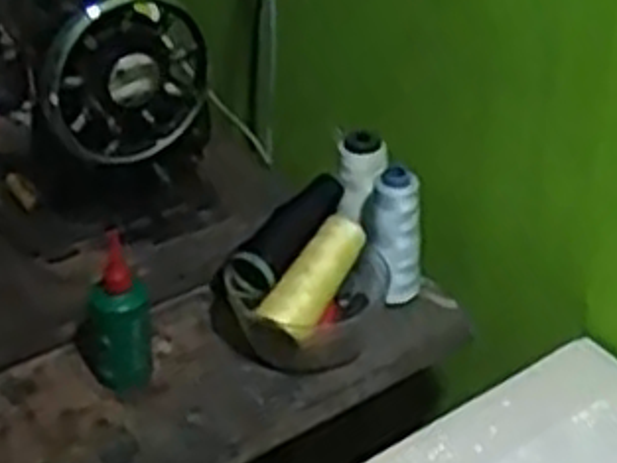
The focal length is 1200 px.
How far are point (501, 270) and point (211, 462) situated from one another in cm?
30.2

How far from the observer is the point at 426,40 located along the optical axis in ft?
3.21

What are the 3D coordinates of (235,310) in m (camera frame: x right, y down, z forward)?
(-0.053, 0.058, 0.881)

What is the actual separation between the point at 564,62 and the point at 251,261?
0.27 m

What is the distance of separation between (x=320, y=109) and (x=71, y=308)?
30.8cm

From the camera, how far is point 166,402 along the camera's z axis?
2.854 feet

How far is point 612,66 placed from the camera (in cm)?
81.0

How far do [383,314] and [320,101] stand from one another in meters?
0.27

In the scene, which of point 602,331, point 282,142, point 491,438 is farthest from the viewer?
point 282,142

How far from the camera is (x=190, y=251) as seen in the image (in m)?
1.00

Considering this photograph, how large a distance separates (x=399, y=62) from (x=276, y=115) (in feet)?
0.56

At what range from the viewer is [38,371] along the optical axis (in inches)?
35.54

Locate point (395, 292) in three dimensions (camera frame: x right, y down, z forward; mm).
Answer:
(68, 48, 941)

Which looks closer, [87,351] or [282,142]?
[87,351]

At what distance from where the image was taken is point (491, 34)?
2.982 ft

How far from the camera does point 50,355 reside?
911 millimetres

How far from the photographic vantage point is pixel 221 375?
90.6 centimetres

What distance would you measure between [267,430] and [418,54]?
1.136 feet

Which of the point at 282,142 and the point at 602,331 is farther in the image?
the point at 282,142

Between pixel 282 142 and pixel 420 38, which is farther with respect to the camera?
pixel 282 142

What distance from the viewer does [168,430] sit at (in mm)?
855

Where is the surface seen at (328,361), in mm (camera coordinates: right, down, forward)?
(15, 97, 894)

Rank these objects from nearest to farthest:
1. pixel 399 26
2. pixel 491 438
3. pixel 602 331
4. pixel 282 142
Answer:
pixel 491 438, pixel 602 331, pixel 399 26, pixel 282 142
